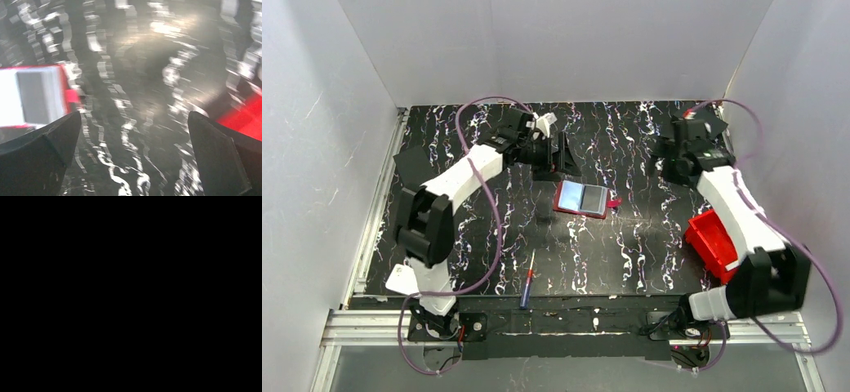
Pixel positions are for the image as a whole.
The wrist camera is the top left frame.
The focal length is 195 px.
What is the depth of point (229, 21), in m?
0.267
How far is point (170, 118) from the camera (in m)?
0.307
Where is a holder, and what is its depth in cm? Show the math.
Pixel: (64, 82)
Endpoints: (25, 66), (28, 126)
Apparent size = sqrt((28 - 25)**2 + (126 - 66)**2) = 60 px
Physical size ~ 9.9 cm
Depth = focal length * physical size / apparent size = 195 * 9.9 / 60 = 32.2 cm
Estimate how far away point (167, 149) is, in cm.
31.8
